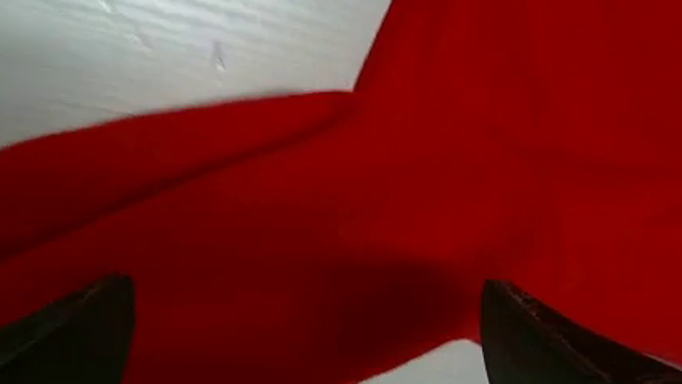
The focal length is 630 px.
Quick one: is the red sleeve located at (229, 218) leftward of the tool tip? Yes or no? yes
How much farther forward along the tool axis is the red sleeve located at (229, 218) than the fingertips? 4 cm
